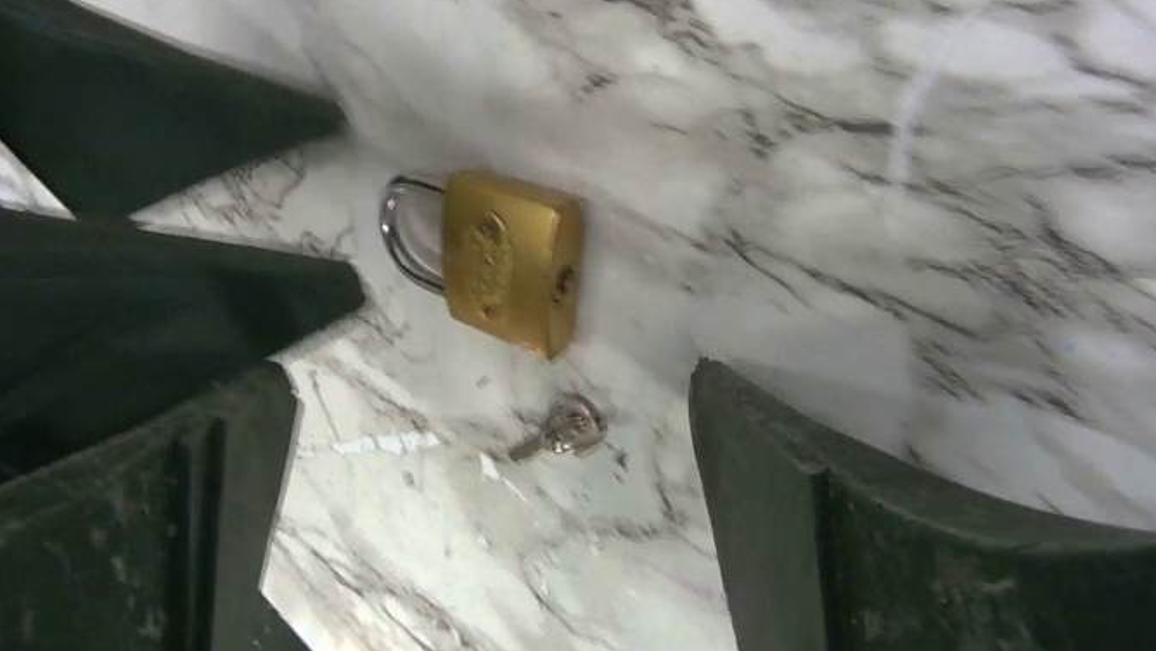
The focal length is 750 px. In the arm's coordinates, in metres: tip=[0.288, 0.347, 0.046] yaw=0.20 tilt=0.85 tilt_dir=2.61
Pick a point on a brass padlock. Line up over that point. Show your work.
Brass padlock: at (507, 279)
Spot straight below the gripper: (552, 345)
Gap right in the image ≈ -0.009 m
Gap up in the image ≈ 0.014 m
Image right, in the arm's axes = (cos(yaw), sin(yaw)) = (cos(0.20), sin(0.20)) = (0.980, 0.199)
Image up, in the arm's axes = (-sin(yaw), cos(yaw)) = (-0.199, 0.980)
Move = gap right × image right + gap up × image up = -0.009 × (0.980, 0.199) + 0.014 × (-0.199, 0.980) = (-0.012, 0.012) m
New position = tip + move = (0.288, 0.347) + (-0.012, 0.012) = (0.276, 0.359) m
Distance to move = √((-0.012)² + 0.012²) = 0.017 m
Lined up to begin with (within 0.02 m)? 0.017 < 0.02, so yes
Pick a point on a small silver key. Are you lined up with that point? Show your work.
Small silver key: at (573, 430)
Spot straight below the gripper: (552, 345)
Gap right in the image ≈ -0.001 m
Gap up in the image ≈ -0.026 m
Image right, in the arm's axes = (cos(yaw), sin(yaw)) = (cos(0.20), sin(0.20)) = (0.980, 0.199)
Image up, in the arm's axes = (-sin(yaw), cos(yaw)) = (-0.199, 0.980)
Move = gap right × image right + gap up × image up = -0.001 × (0.980, 0.199) + (-0.026) × (-0.199, 0.980) = (0.004, -0.026) m
New position = tip + move = (0.288, 0.347) + (0.004, -0.026) = (0.292, 0.321) m
Distance to move = √(0.004² + (-0.026)²) = 0.026 m
Lined up (within 0.02 m)? 0.026 ≥ 0.02, so no
